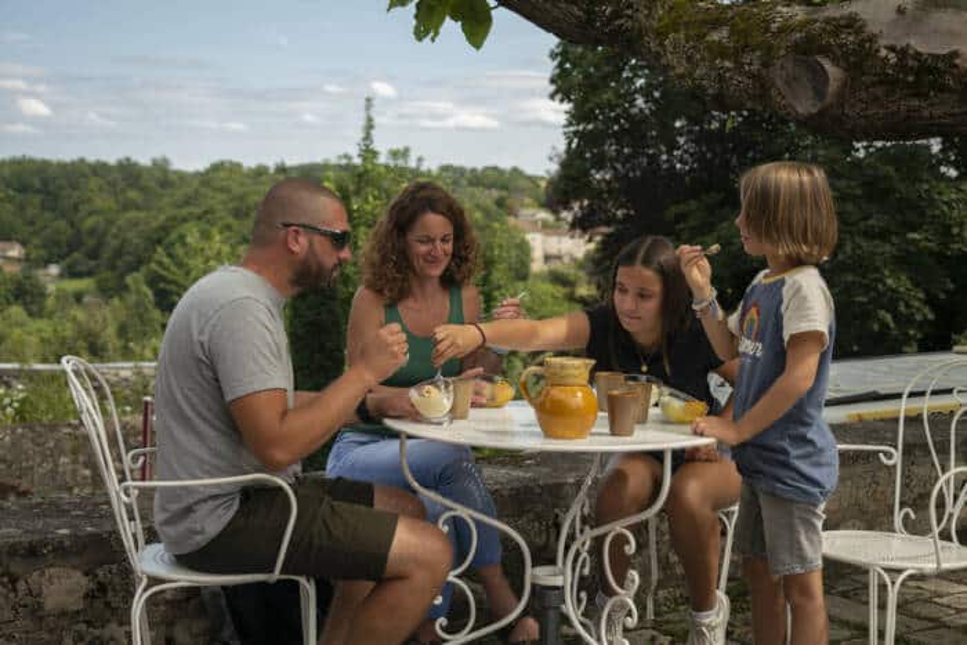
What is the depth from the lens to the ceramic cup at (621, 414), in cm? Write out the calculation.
Edges: (623, 386), (623, 436)
Actual size across the line of sight ~ 12.0 cm
Size in pixels = 436 - 386 = 50 px
Focal length ~ 1230 px
Distance = focal length * actual size / size in pixels = 1230 * 12.0 / 50 = 295.2 cm
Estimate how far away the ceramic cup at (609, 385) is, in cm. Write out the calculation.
Edges: (606, 371), (606, 411)
Actual size across the line of sight ~ 10.4 cm
Size in pixels = 411 - 371 = 40 px
Distance = focal length * actual size / size in pixels = 1230 * 10.4 / 40 = 319.8 cm
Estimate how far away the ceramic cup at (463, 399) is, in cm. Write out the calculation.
Edges: (463, 378), (461, 420)
Actual size across the line of sight ~ 10.7 cm
Size in pixels = sqrt((463 - 461)**2 + (420 - 378)**2) = 42 px
Distance = focal length * actual size / size in pixels = 1230 * 10.7 / 42 = 313.4 cm
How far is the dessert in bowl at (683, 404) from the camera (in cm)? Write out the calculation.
Edges: (659, 395), (707, 414)
Actual size across the line of sight ~ 13.1 cm
Size in pixels = sqrt((707 - 659)**2 + (414 - 395)**2) = 52 px
Distance = focal length * actual size / size in pixels = 1230 * 13.1 / 52 = 309.9 cm
